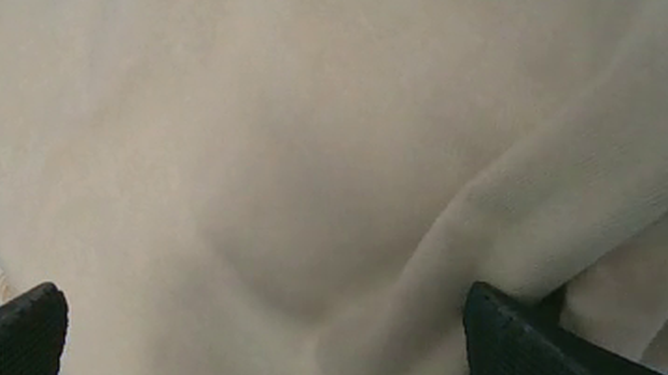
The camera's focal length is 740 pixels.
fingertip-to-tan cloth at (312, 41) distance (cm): 5.6
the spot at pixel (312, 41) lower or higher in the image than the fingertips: higher
